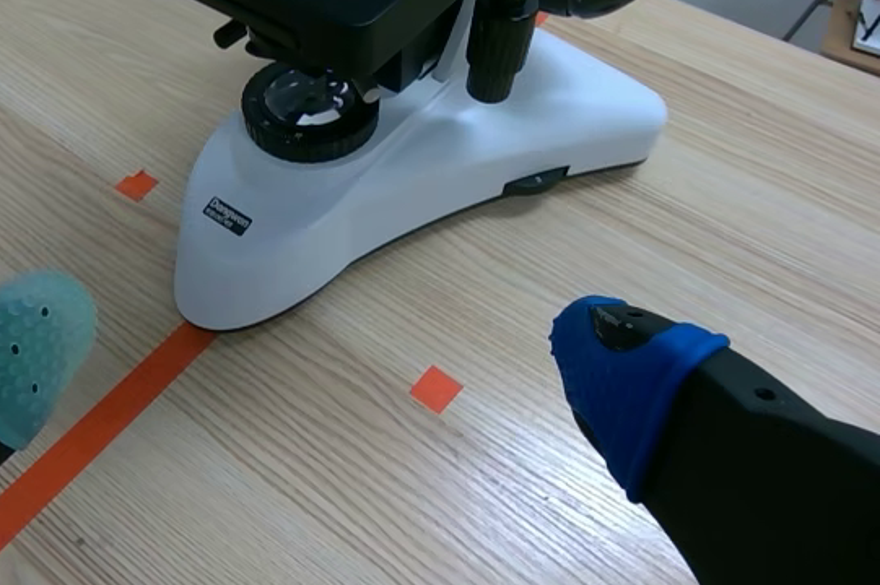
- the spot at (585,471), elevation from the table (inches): 0
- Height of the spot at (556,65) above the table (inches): 2
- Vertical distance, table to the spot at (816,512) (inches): 9
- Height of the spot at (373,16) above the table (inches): 7
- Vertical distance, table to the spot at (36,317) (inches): 8
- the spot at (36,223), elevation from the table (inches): 0
